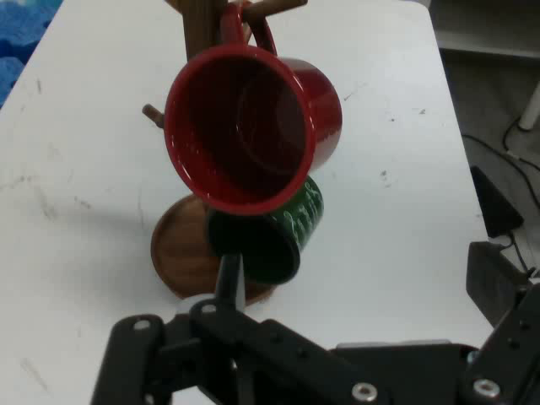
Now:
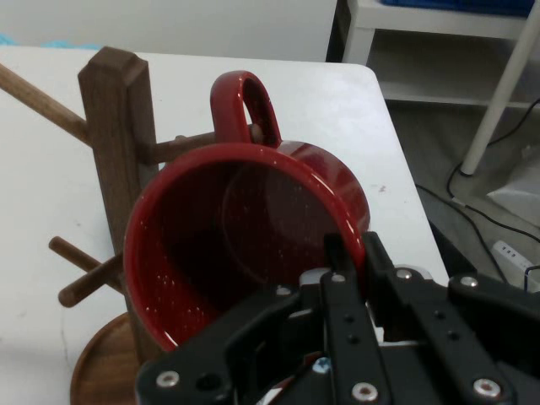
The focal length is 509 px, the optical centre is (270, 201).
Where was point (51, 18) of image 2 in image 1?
out of view
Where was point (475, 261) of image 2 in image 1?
[523, 213]
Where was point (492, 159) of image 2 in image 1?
out of view
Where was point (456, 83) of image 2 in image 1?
[520, 35]
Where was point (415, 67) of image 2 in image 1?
[479, 18]
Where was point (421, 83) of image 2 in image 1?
[484, 33]
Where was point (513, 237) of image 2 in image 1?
out of view
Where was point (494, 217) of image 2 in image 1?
out of view
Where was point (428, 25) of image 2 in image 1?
out of view
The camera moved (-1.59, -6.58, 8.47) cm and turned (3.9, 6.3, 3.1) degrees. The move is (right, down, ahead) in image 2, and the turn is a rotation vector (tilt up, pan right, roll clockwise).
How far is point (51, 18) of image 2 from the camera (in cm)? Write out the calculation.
Same point in image 1: out of view, so can't triangulate
Estimated depth ≈ 110.0 cm
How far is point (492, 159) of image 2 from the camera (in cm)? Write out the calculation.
Same point in image 1: out of view, so can't triangulate
Estimated depth ≈ 164.6 cm
